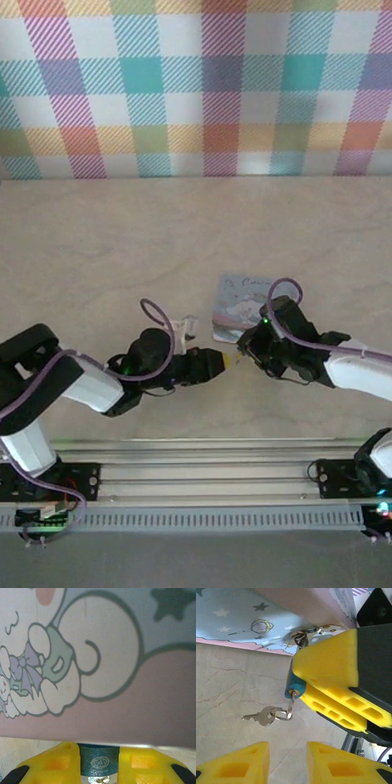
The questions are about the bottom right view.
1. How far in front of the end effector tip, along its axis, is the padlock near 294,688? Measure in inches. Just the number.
1.2
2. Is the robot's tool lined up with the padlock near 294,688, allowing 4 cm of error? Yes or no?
Yes
